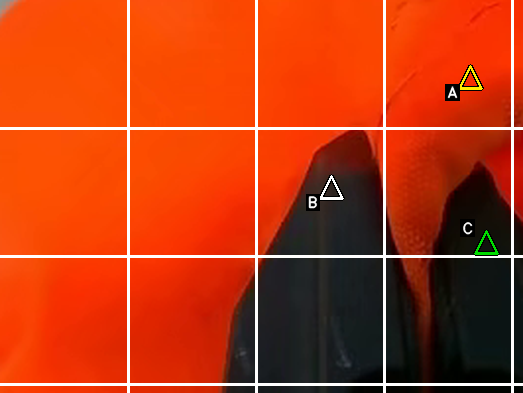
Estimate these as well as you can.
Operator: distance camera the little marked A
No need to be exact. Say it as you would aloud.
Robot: Seventy-seven millimetres.
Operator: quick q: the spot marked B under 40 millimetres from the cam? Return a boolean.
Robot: False
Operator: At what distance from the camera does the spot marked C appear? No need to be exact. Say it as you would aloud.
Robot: Sixty-nine millimetres.
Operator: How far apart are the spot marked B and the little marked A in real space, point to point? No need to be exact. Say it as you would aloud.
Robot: Eighteen millimetres.
